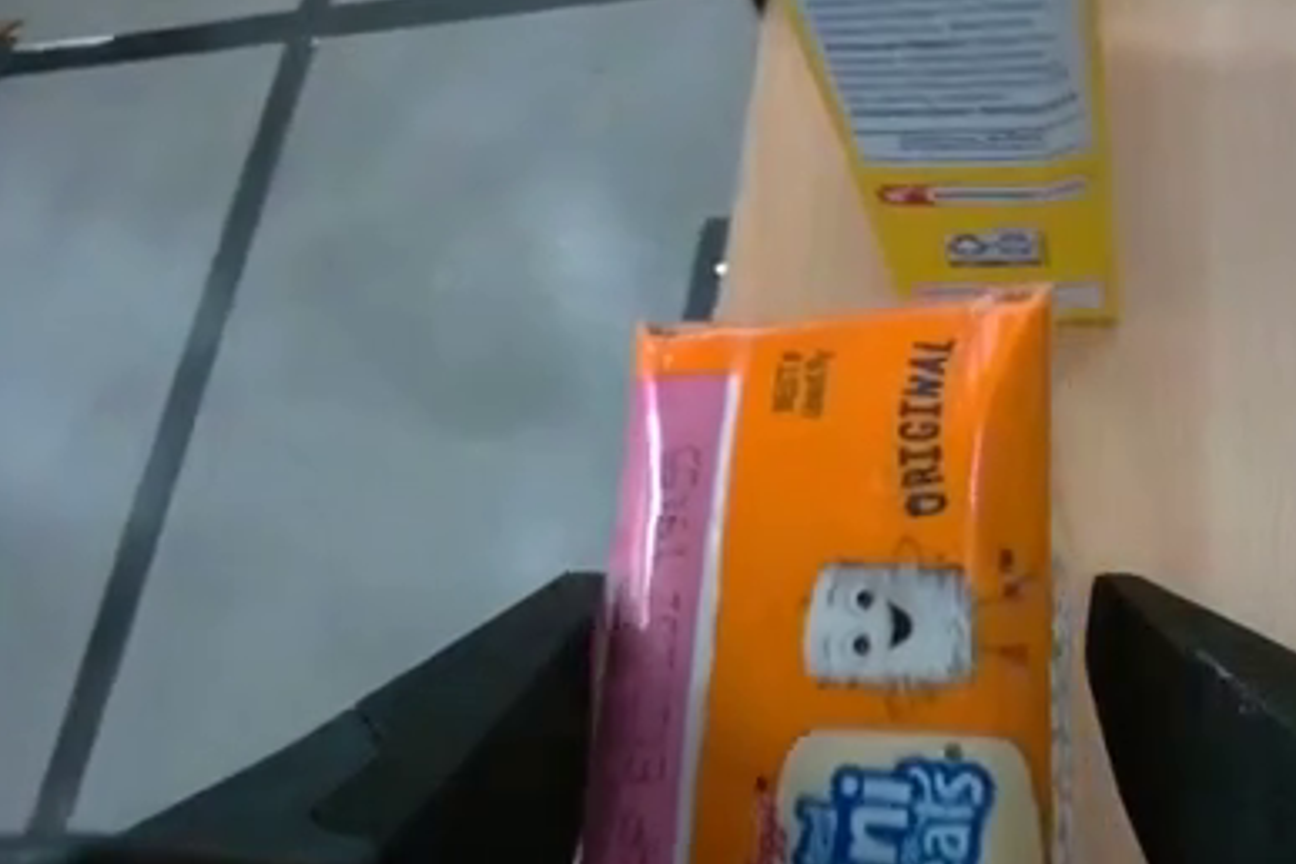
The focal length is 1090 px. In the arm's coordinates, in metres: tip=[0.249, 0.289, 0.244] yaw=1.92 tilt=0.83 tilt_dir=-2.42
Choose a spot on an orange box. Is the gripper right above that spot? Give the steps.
Orange box: at (838, 701)
Going straight down, the gripper lands at: (864, 627)
Offset right in the image ≈ 0.003 m
Offset up in the image ≈ -0.011 m
Image right, in the arm's axes = (cos(yaw), sin(yaw)) = (cos(1.92), sin(1.92)) = (-0.342, 0.940)
Image up, in the arm's axes = (-sin(yaw), cos(yaw)) = (-0.940, -0.342)
Move = offset right × image right + offset up × image up = 0.003 × (-0.342, 0.940) + (-0.011) × (-0.940, -0.342) = (0.009, 0.007) m
Goal = tip + move = (0.249, 0.289) + (0.009, 0.007) = (0.258, 0.296) m
Length of the move = √(0.009² + 0.007²) = 0.011 m
Lined up (within 0.02 m)? 0.011 < 0.02, so yes
